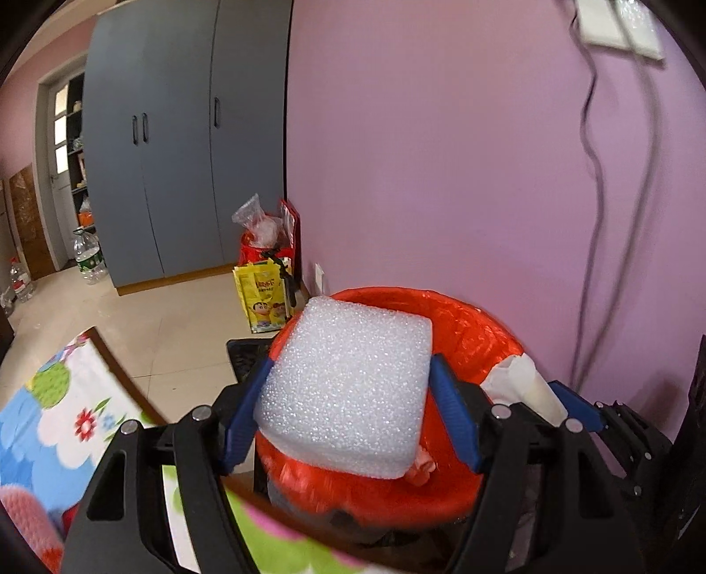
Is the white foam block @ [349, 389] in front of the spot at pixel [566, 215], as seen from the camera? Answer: Yes
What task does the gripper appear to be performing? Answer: Apparently putting an item in the rubbish bin.
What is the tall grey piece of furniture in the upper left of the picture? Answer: A wardrobe or cabinet.
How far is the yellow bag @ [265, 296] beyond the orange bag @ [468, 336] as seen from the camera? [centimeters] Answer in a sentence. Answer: Taking the orange bag @ [468, 336] as the reference, the yellow bag @ [265, 296] is farther away by 75.3 cm.
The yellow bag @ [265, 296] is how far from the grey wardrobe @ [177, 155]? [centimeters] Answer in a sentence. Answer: A string stretched from the grey wardrobe @ [177, 155] to the yellow bag @ [265, 296] would measure 92.8 cm.
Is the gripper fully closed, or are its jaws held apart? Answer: Its jaws are held apart.
